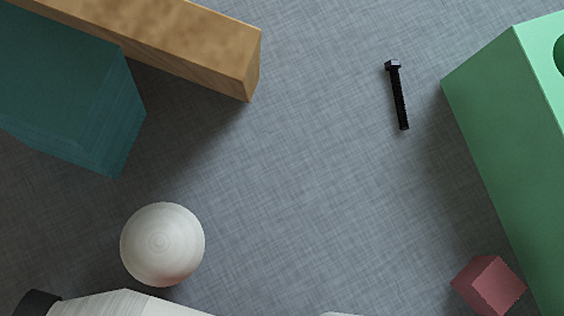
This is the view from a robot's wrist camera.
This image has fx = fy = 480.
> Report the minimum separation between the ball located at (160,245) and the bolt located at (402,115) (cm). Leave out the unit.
13
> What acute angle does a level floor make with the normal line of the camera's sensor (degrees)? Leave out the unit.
75
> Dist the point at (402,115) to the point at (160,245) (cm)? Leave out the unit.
16
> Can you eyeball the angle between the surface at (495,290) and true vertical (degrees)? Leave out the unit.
90
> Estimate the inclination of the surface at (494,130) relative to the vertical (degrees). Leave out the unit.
0
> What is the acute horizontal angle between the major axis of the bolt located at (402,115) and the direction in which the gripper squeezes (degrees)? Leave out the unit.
82
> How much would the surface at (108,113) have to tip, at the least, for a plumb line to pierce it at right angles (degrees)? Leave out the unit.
90
